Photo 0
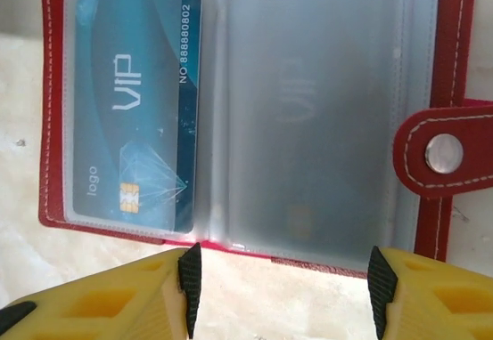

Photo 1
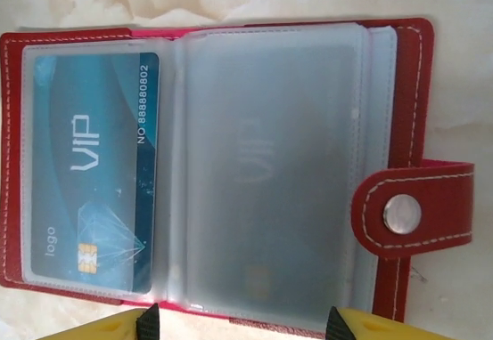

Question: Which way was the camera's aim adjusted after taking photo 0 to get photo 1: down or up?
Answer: Up

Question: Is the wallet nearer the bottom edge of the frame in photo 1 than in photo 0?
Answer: Yes

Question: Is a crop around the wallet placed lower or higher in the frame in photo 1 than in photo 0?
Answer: Lower

